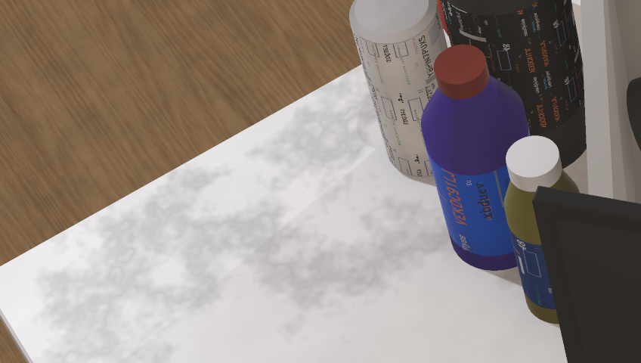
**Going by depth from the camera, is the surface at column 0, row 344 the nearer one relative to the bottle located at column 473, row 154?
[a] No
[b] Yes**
a

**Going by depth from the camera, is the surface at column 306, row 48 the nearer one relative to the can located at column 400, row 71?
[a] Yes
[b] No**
b

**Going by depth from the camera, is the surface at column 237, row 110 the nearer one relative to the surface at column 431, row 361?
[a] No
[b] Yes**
a

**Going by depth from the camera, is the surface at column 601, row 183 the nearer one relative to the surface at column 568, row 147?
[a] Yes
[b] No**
a

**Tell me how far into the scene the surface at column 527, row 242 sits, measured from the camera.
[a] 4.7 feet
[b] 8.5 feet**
a

